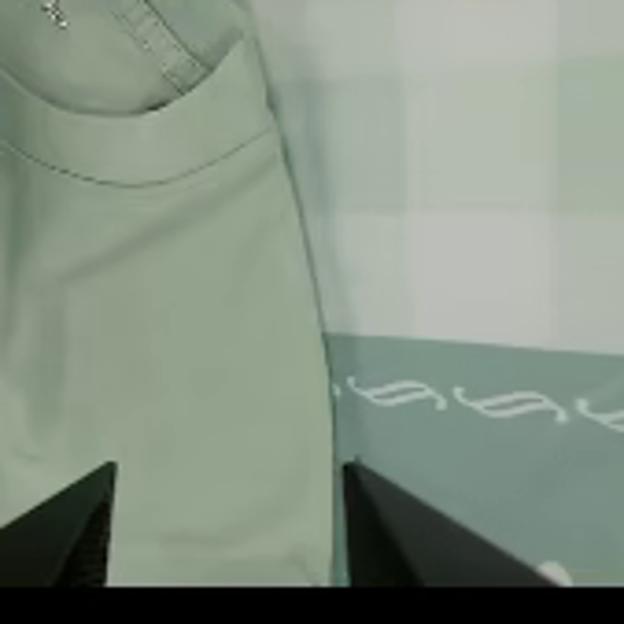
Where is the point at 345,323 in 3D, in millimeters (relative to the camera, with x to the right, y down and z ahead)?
(10, 4, 270)

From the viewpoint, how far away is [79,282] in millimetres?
313

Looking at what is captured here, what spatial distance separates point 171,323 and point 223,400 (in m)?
0.034

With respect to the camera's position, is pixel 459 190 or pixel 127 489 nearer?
pixel 459 190

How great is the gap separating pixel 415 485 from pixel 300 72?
13.6 centimetres

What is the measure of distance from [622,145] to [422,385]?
0.090 meters

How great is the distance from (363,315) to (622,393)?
0.076 m

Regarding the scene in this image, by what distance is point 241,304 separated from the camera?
11.21 inches

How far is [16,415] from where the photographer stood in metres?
0.357

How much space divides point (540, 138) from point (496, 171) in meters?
0.014

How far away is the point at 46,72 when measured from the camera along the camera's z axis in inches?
11.10

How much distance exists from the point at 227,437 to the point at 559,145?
15.4 centimetres

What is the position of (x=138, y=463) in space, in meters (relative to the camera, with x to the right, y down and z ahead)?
(-0.069, 0.061, 0.334)

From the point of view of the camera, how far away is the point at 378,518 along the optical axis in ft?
0.551

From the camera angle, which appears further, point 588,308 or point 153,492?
point 153,492

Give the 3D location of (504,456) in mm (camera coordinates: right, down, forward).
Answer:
(58, 44, 264)

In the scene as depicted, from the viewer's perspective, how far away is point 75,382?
333 millimetres

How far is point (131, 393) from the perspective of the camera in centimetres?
32.2

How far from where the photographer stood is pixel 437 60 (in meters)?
0.230

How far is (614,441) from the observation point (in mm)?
248

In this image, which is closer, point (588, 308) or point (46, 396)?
point (588, 308)
